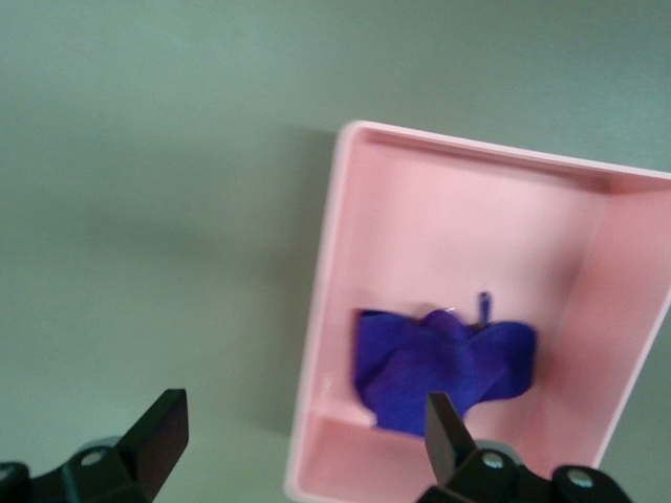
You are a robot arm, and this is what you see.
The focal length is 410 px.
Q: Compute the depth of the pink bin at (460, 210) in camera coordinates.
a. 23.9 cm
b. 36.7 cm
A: b
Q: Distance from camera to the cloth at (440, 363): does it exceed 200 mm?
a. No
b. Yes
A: b
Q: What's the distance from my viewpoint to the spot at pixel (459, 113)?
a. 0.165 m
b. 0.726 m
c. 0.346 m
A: c
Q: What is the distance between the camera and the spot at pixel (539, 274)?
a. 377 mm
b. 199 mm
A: a
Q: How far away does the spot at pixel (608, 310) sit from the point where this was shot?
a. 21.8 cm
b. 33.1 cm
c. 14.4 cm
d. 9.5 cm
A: b
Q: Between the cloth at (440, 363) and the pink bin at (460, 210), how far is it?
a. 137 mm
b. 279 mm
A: a
